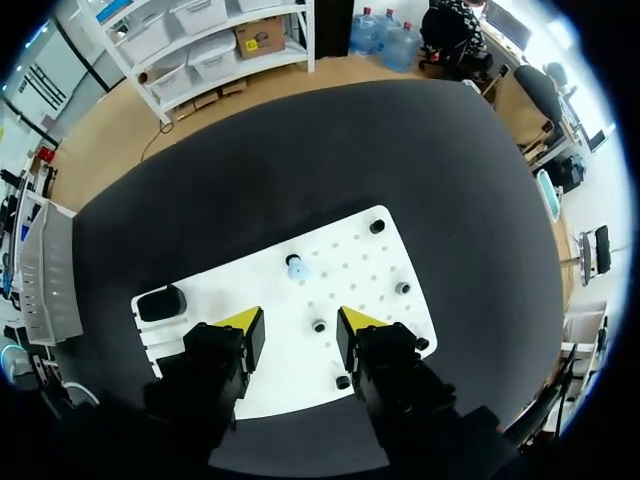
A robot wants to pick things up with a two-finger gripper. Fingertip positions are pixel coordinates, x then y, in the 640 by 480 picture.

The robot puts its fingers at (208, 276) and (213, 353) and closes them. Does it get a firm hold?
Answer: No

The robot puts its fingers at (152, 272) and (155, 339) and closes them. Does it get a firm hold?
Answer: Yes

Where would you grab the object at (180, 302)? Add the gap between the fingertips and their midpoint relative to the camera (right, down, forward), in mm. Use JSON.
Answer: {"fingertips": [[163, 280], [175, 328]], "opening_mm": 49, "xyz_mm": [-134, 69, 165]}

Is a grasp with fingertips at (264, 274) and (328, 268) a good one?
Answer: Yes

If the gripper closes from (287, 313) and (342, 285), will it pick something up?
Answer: No

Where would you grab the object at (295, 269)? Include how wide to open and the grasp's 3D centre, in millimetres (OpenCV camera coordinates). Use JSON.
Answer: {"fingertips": [[277, 268], [315, 271]], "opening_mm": 31, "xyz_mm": [-9, 30, 173]}

